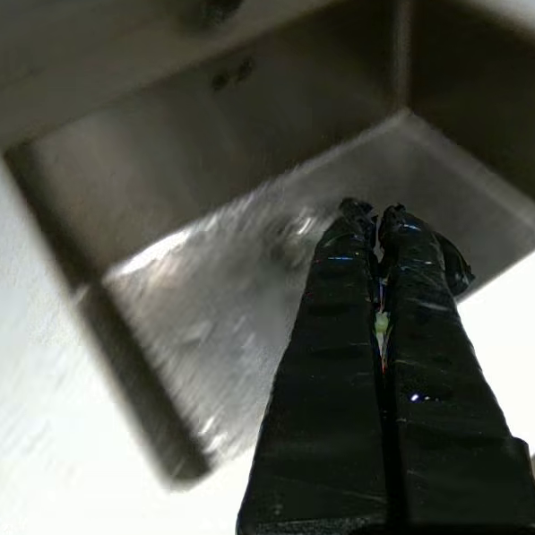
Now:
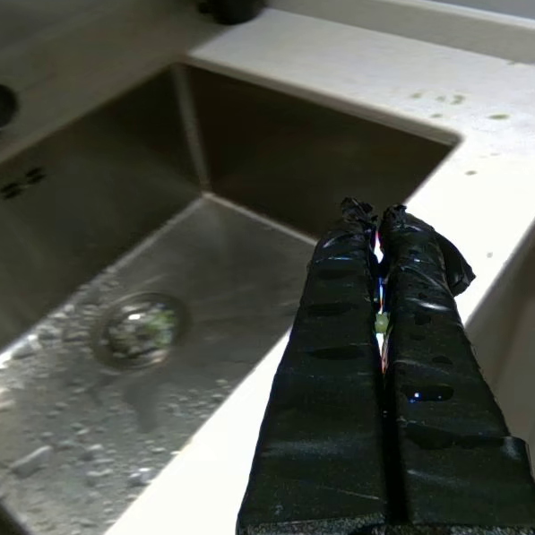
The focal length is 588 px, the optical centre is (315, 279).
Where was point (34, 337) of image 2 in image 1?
[212, 224]
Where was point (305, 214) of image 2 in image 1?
[501, 160]
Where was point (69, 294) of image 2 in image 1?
[252, 189]
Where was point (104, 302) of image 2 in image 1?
[281, 205]
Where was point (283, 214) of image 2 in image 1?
[477, 155]
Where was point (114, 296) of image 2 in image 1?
[291, 201]
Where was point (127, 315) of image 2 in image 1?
[299, 223]
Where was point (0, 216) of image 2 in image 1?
[206, 104]
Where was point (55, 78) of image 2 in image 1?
out of view
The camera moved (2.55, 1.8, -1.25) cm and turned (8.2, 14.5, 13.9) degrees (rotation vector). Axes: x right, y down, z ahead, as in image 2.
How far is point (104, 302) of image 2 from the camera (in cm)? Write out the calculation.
Match in image 1: (281, 205)
Lens distortion: small
Corrected for the turn = (281, 205) rotated by (-8.2, -14.5, -13.9) degrees = (121, 317)
Parallax in x = 121 − 104 = 17 px
Pixels from centre = 121 − 315 = -194 px
Depth = (focal length × move right − pixels from centre × move ahead) / parallax = (588 × 2.55 − (-194) × (-1.25)) / 17 = (1499.4 − 242.5) / 17 = 1256.9 / 17 = 73.9 cm
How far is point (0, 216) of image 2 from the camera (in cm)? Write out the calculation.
Match in image 1: (206, 104)
Lens distortion: small
Corrected for the turn = (206, 104) rotated by (-8.2, -14.5, -13.9) degrees = (15, 232)
Parallax in y = 232 − 216 = 16 px
Pixels from centre = 232 − 279 = -47 px
Depth = (focal length × move down − pixels from centre × move ahead) / parallax = (588 × 1.8 − (-47) × (-1.25)) / 16 = (1058.4 − 58.75) / 16 = 999.65 / 16 = 62.5 cm
